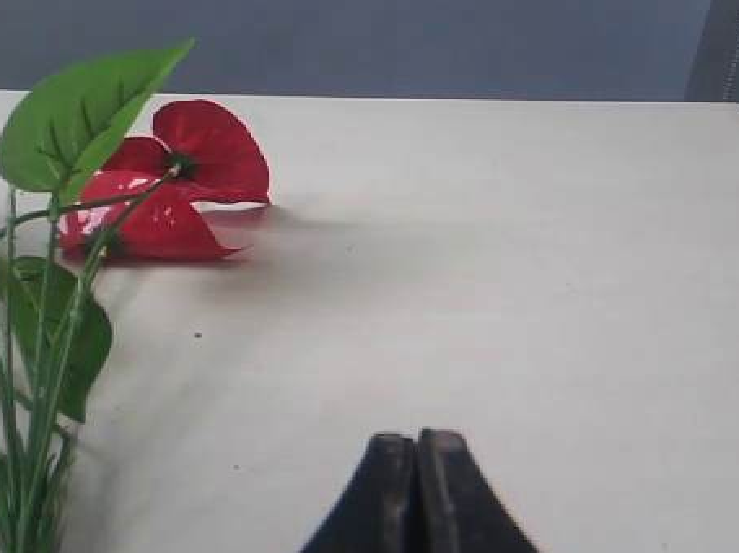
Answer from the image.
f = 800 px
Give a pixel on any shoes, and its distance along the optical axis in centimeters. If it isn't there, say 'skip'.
skip
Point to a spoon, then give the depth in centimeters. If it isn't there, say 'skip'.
skip
Pixel [368, 95] is how far from the flower seen at [173, 181] in centimeters? Number only. If it isn't there, say 'skip'.
61.0
For this image, determine the depth of pixel [0, 526]. (in centimeters) Number only.
30.2
Would pixel [269, 383] be more than 70cm from the camera in this shot? (Y/N)
N
